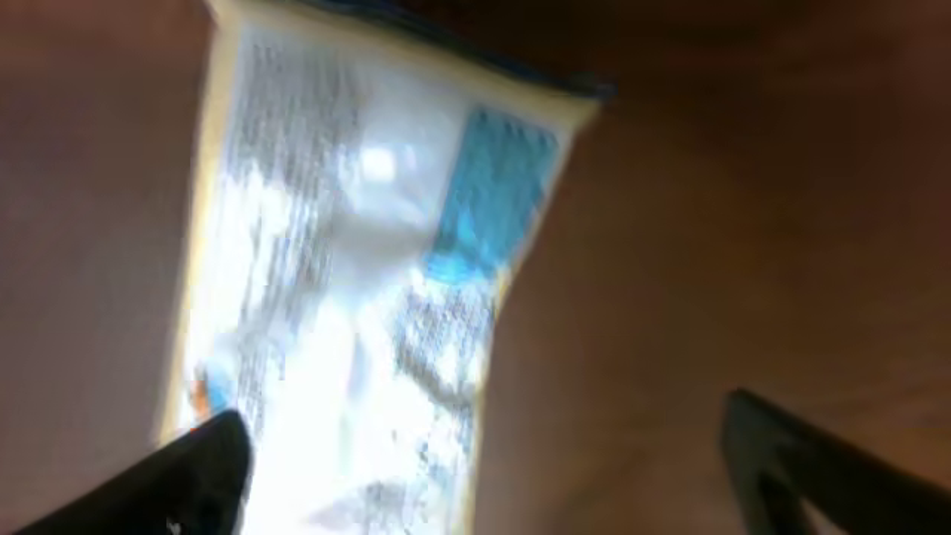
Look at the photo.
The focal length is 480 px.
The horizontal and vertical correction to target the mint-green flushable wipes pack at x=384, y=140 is 3.3 cm left and 3.9 cm up.
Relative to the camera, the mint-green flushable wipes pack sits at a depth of 18.0 cm.
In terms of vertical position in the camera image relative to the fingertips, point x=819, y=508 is further down.
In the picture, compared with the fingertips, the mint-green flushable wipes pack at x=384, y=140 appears higher.
